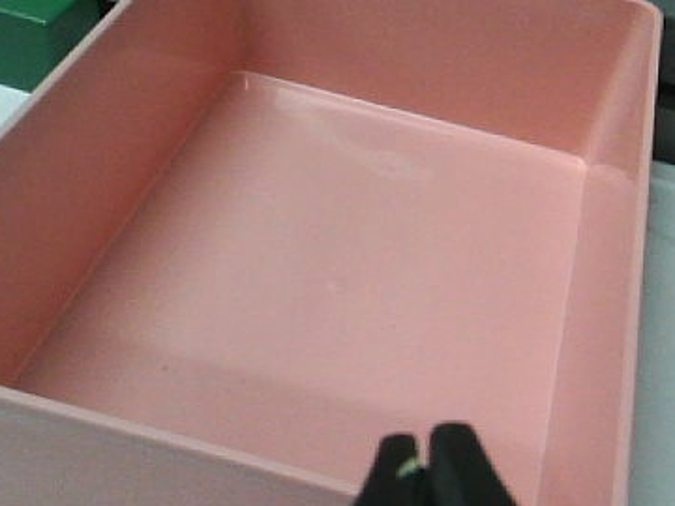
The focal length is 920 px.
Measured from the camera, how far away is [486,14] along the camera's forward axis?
1.598ft

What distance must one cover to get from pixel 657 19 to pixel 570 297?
0.487 ft

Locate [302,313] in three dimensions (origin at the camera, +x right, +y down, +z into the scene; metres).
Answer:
(-0.016, 0.028, 0.428)

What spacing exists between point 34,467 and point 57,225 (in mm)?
125

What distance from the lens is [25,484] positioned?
1.025 ft

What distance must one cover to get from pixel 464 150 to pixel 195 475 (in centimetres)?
30.2

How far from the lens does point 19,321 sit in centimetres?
38.4

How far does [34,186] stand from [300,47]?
0.689 ft

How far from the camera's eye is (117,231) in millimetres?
452

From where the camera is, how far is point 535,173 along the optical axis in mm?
517

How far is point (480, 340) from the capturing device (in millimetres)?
427

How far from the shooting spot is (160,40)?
0.450m

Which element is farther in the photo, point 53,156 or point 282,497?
point 53,156

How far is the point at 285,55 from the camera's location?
0.541m

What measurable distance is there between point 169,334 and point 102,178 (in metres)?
0.077

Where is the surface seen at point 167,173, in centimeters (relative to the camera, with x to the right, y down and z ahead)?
(-8.7, -4.1, 48.6)

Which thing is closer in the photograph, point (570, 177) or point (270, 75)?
point (570, 177)

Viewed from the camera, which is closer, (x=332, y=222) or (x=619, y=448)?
(x=619, y=448)

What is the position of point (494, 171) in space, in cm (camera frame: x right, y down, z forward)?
(8.8, -4.6, 51.4)

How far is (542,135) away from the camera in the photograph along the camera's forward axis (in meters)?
0.529

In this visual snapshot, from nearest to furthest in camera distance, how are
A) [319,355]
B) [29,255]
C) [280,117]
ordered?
[29,255], [319,355], [280,117]

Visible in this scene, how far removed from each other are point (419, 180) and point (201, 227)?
0.121m

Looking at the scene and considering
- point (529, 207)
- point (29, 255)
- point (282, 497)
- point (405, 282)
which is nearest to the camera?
point (282, 497)
